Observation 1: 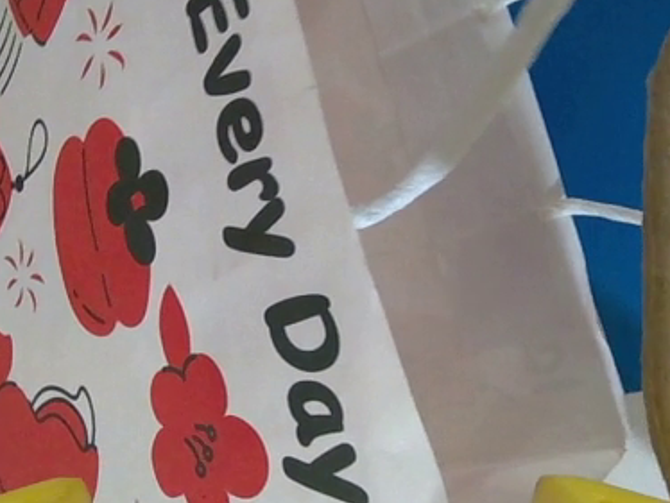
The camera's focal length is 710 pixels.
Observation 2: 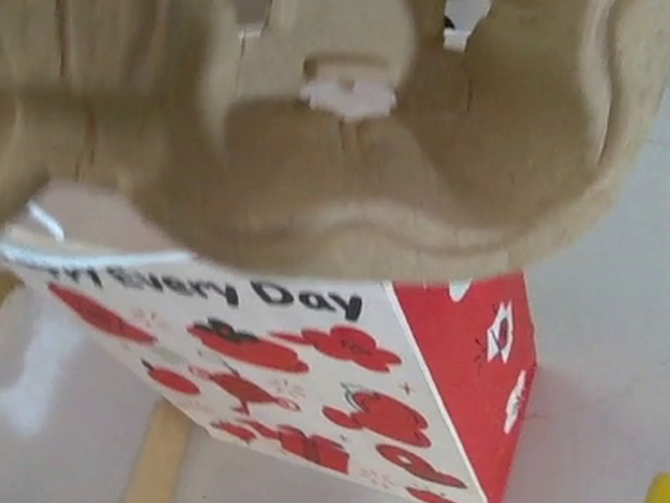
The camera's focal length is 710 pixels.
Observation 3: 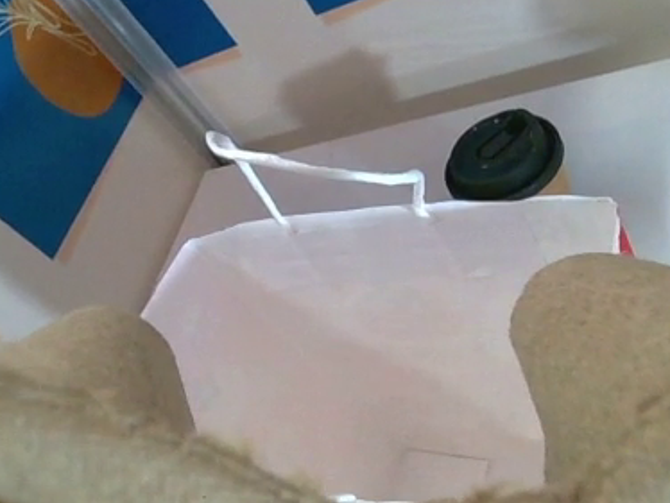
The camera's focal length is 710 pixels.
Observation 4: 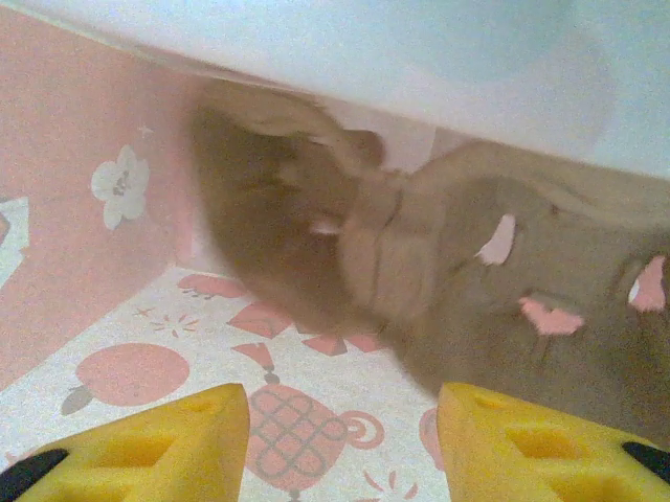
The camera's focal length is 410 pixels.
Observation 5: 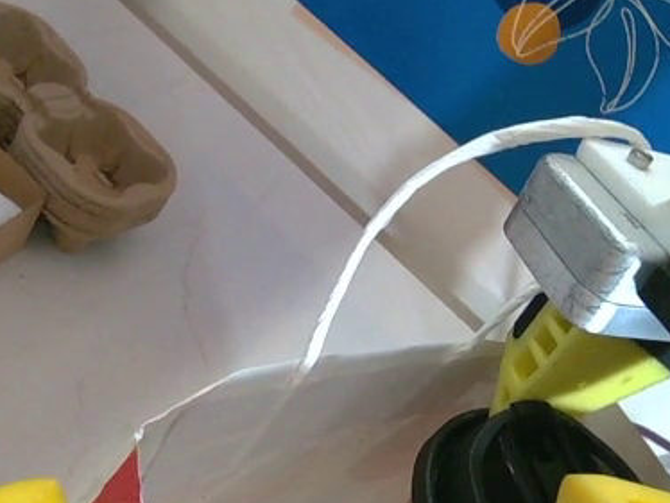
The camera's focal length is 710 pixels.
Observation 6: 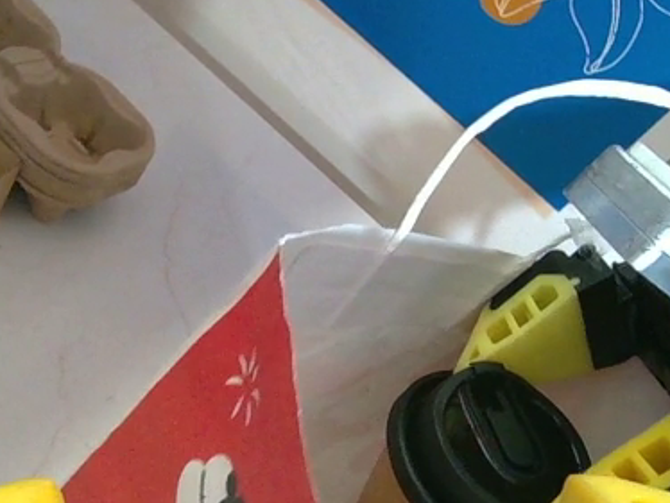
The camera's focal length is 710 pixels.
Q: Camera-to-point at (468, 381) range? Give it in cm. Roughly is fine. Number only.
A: 29
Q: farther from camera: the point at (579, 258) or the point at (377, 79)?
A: point at (377, 79)
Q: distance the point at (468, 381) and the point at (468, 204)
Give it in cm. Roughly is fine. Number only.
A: 53
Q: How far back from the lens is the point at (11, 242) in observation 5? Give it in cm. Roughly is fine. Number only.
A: 47
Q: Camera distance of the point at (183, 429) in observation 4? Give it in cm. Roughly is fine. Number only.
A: 7
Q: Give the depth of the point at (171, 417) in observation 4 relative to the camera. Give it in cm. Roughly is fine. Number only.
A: 8
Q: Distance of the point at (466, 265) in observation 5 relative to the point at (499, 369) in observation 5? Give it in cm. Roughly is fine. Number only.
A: 55
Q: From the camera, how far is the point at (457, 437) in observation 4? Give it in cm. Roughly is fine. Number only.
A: 8
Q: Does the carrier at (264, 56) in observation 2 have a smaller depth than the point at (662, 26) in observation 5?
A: yes
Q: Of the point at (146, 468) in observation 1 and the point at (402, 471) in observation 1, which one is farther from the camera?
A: point at (146, 468) in observation 1
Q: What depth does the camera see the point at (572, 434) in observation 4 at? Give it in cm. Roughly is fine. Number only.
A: 7
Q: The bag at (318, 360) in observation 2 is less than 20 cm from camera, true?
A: no
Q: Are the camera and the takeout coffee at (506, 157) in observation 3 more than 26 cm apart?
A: yes
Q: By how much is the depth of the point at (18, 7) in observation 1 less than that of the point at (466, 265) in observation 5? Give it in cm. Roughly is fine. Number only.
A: 63
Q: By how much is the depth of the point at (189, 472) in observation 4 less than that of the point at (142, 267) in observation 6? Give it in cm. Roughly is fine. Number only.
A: 48
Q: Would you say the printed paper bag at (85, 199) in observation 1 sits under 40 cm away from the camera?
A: yes
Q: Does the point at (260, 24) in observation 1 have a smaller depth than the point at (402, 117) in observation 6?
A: yes
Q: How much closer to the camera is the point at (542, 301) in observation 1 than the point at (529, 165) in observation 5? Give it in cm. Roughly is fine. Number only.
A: 52
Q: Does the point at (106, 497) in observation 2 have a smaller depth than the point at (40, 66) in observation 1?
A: no
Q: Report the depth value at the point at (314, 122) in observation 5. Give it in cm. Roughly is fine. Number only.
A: 84
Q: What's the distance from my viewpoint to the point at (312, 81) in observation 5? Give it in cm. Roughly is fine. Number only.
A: 82
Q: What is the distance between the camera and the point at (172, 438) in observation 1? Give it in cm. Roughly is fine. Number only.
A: 16
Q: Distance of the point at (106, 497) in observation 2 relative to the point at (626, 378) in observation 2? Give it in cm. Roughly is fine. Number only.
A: 34
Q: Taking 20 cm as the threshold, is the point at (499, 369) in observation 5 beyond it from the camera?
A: yes
